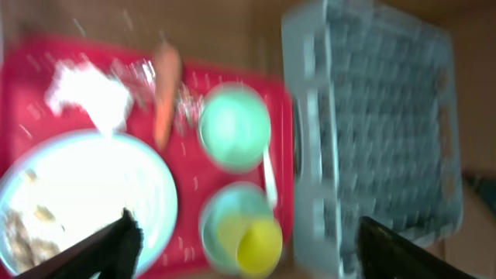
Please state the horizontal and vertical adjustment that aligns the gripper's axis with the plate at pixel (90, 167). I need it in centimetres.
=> Aligning the claw with the plate at pixel (90, 167) in the end effector's frame takes 19.3 centimetres to the left and 9.2 centimetres down.
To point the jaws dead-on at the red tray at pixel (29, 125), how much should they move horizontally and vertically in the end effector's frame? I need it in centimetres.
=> You'd move 24.6 centimetres to the left and 3.6 centimetres down.
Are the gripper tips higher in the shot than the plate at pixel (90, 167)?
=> No.
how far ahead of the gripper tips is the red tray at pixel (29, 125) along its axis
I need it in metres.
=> 0.187 metres forward.
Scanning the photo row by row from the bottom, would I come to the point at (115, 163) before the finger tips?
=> No.
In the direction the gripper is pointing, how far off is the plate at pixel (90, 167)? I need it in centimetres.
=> 18.7 centimetres.
